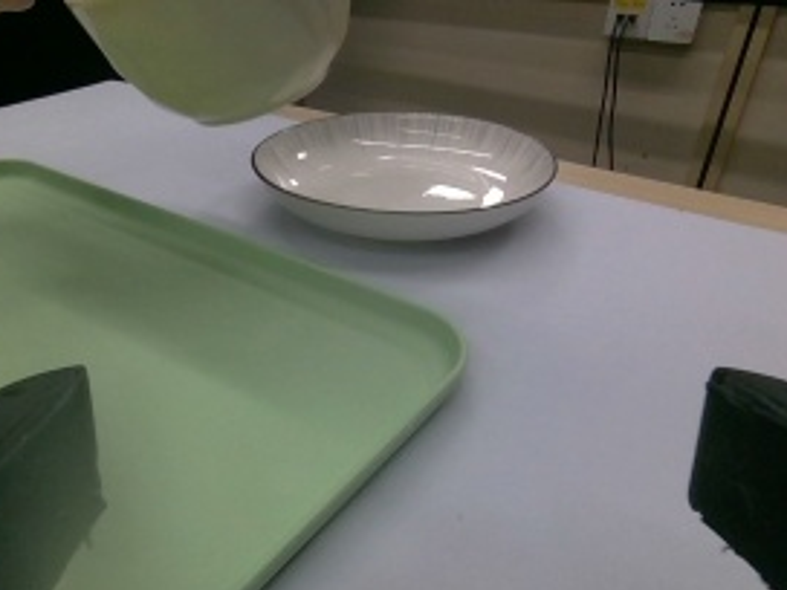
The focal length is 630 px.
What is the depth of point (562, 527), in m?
0.190
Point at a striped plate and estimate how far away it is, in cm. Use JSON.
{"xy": [406, 172], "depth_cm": 41.9}
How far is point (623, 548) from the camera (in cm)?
18.4
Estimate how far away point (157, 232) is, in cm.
34.8
